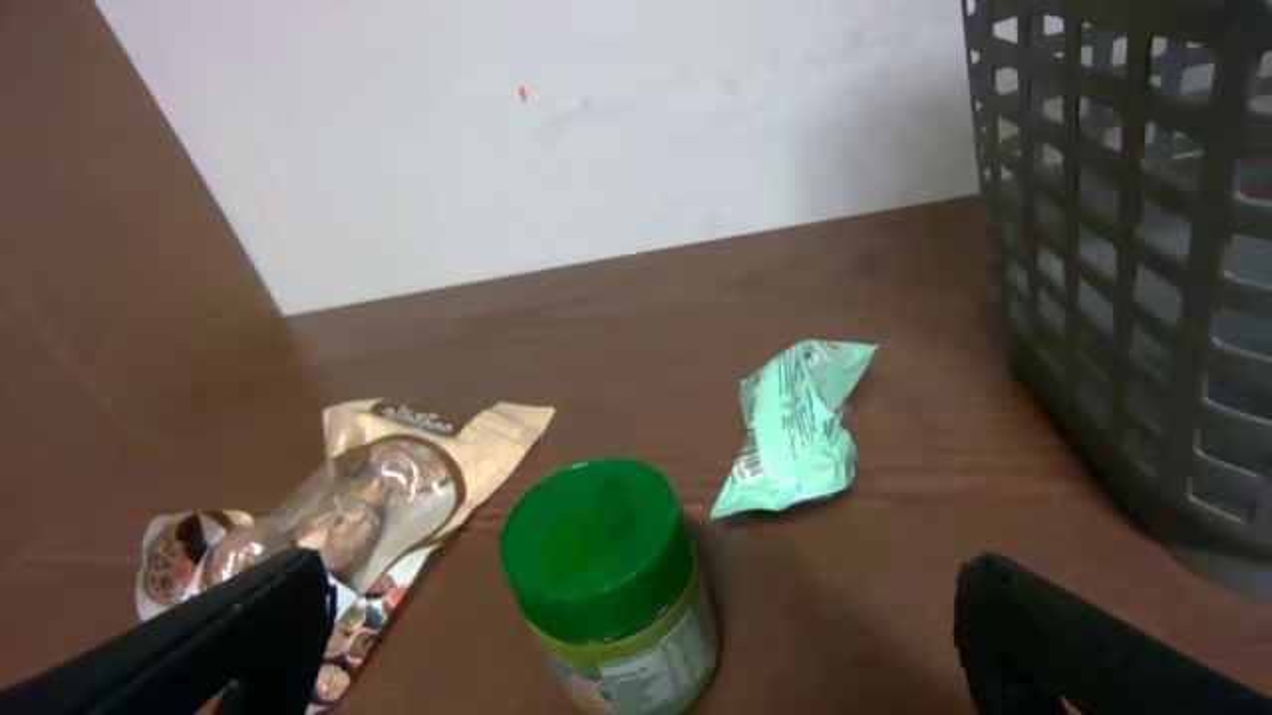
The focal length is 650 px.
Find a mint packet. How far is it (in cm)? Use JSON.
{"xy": [797, 457], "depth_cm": 29.3}
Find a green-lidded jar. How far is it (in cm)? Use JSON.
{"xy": [593, 545], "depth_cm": 22.1}
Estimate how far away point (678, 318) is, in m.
0.512
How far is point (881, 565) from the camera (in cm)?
28.1
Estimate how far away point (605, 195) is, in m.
0.612
